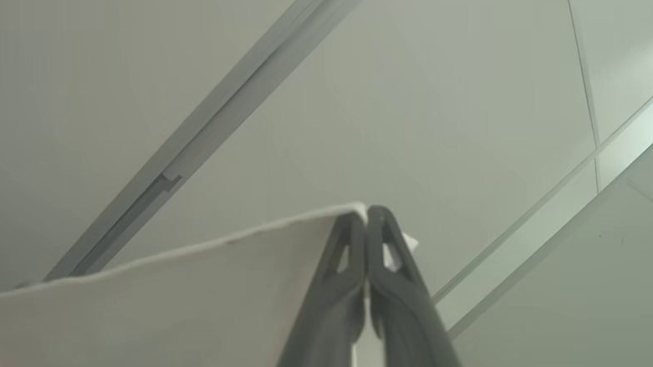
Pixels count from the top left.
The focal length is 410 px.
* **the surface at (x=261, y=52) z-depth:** 22.7 inches
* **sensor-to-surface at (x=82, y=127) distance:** 21.3 inches
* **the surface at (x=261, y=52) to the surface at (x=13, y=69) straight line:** 10.9 inches
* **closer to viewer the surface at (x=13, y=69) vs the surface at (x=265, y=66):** the surface at (x=13, y=69)
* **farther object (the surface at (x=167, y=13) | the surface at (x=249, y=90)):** the surface at (x=249, y=90)
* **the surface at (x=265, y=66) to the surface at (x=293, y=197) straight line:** 11.2 inches
